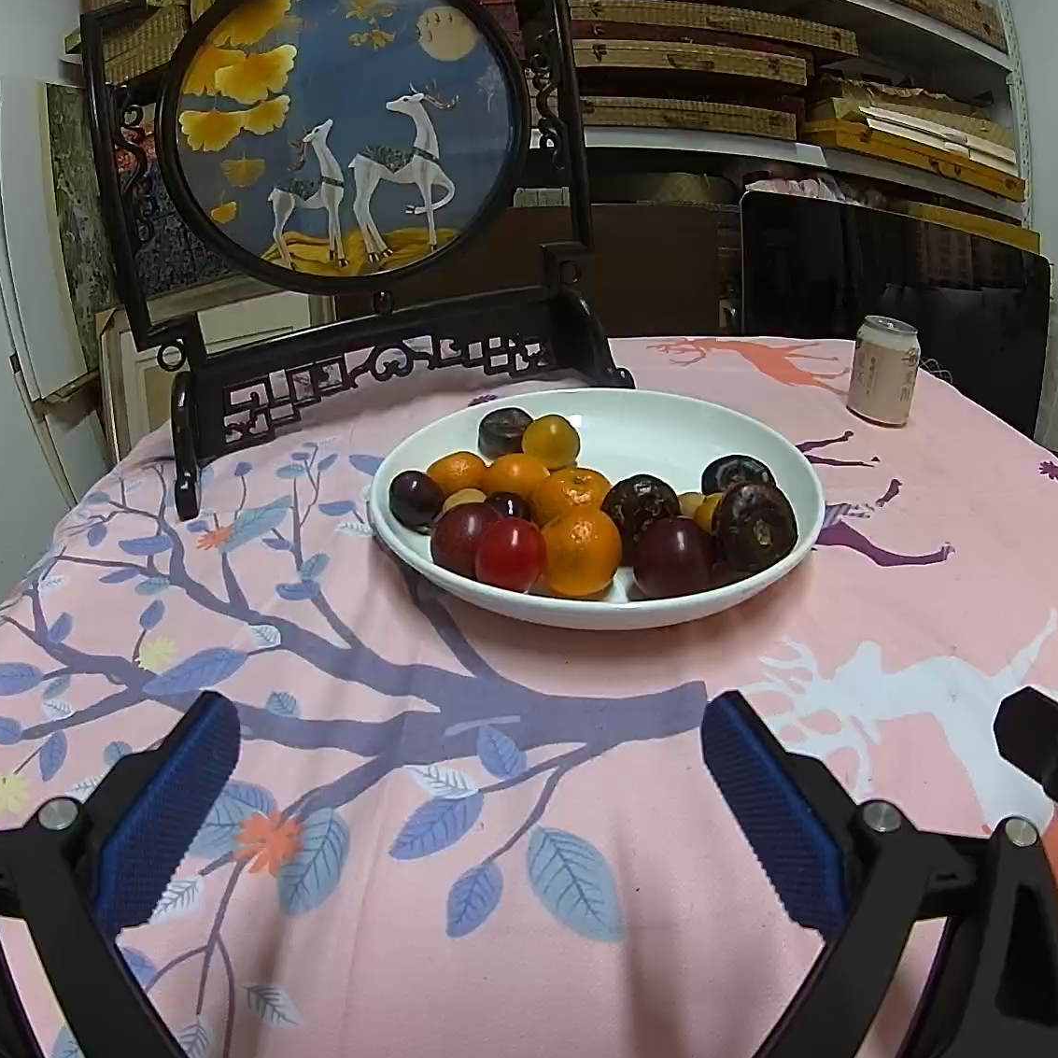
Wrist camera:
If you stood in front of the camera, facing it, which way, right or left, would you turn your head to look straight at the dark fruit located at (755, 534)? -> left
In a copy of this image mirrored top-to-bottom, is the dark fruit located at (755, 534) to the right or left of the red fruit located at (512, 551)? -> right
